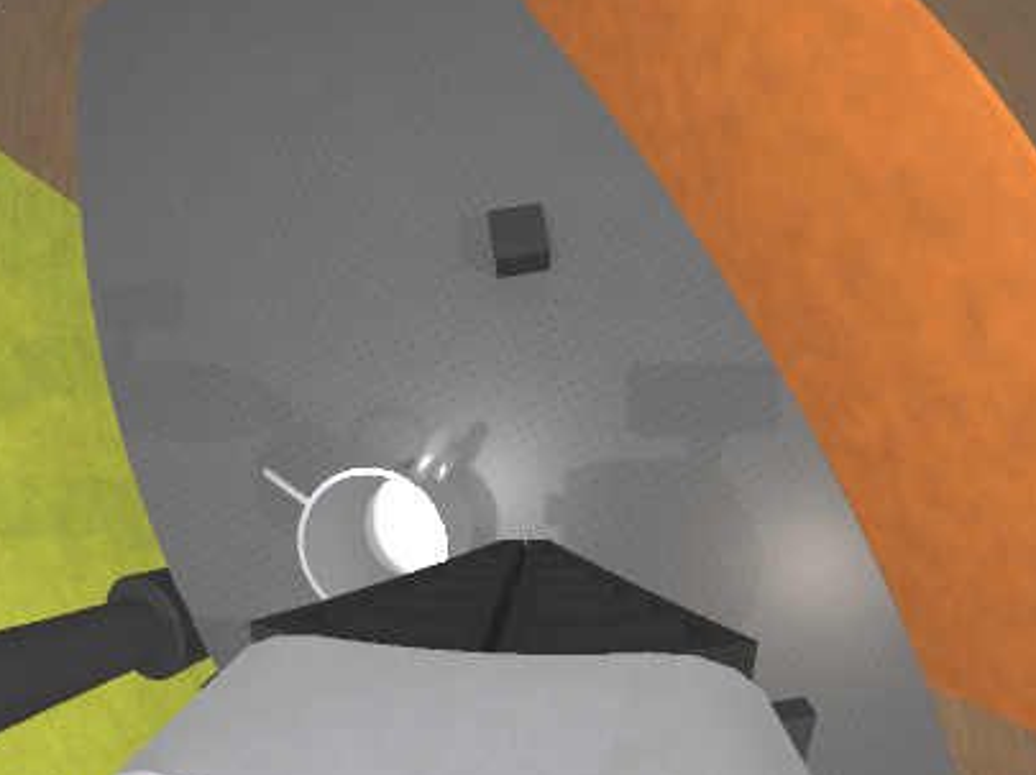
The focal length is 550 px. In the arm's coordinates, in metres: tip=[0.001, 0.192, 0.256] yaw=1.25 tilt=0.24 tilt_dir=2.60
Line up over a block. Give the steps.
Block: at (520, 241)
Going straight down, the gripper lands at: (531, 508)
Error right in the picture ~ -0.010 m
Error up in the picture ~ 0.178 m
Picture right, in the arm's axes = (cos(yaw), sin(yaw)) = (cos(1.25), sin(1.25)) = (0.315, 0.949)
Picture up, in the arm's axes = (-sin(yaw), cos(yaw)) = (-0.949, 0.315)
Move = error right * picture right + error up * picture up = -0.010 * (0.315, 0.949) + 0.178 * (-0.949, 0.315) = (-0.172, 0.047) m
Target = tip + move = (0.001, 0.192) + (-0.172, 0.047) = (-0.171, 0.239) m
Distance to move = sqrt((-0.172)**2 + 0.047**2) = 0.178 m
Already lined up (within 0.02 m)? 0.178 >= 0.02, so no
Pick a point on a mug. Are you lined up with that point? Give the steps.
Mug: at (384, 520)
Going straight down, the gripper lands at: (531, 508)
Error right in the picture ~ -0.102 m
Error up in the picture ~ -0.011 m
Picture right, in the arm's axes = (cos(yaw), sin(yaw)) = (cos(1.25), sin(1.25)) = (0.315, 0.949)
Picture up, in the arm's axes = (-sin(yaw), cos(yaw)) = (-0.949, 0.315)
Move = error right * picture right + error up * picture up = -0.102 * (0.315, 0.949) + (-0.011) * (-0.949, 0.315) = (-0.022, -0.100) m
Target = tip + move = (0.001, 0.192) + (-0.022, -0.100) = (-0.021, 0.092) m
Distance to move = sqrt((-0.022)**2 + (-0.100)**2) = 0.102 m
Lined up (within 0.02 m)? 0.102 >= 0.02, so no
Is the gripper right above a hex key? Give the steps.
Hex key: at (285, 484)
Going straight down, the gripper lands at: (531, 508)
Error right in the picture ~ -0.179 m
Error up in the picture ~ 0.009 m
Picture right, in the arm's axes = (cos(yaw), sin(yaw)) = (cos(1.25), sin(1.25)) = (0.315, 0.949)
Picture up, in the arm's axes = (-sin(yaw), cos(yaw)) = (-0.949, 0.315)
Move = error right * picture right + error up * picture up = -0.179 * (0.315, 0.949) + 0.009 * (-0.949, 0.315) = (-0.065, -0.167) m
Target = tip + move = (0.001, 0.192) + (-0.065, -0.167) = (-0.064, 0.025) m
Distance to move = sqrt((-0.065)**2 + (-0.167)**2) = 0.179 m
Lined up (within 0.02 m)? 0.179 >= 0.02, so no
